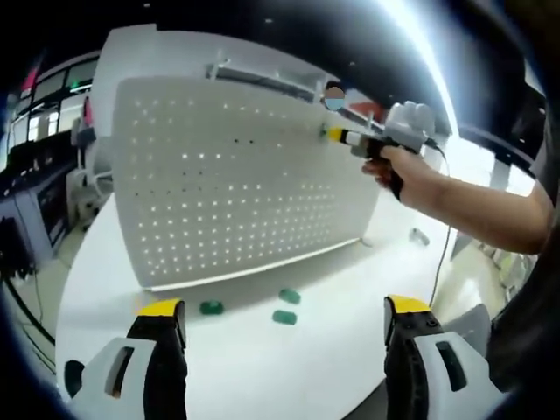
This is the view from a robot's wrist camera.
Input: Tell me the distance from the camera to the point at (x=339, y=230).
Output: 54.7 centimeters
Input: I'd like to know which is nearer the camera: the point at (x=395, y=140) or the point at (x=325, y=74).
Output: the point at (x=395, y=140)
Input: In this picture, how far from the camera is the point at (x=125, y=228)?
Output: 21.6 centimeters
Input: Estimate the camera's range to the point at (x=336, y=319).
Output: 32.2 centimeters
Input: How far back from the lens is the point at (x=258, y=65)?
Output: 219.5 centimeters
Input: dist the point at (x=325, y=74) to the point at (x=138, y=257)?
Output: 397.4 centimeters
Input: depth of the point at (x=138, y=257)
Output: 24.6 centimeters
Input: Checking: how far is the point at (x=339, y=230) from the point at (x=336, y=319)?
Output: 28.6 centimeters
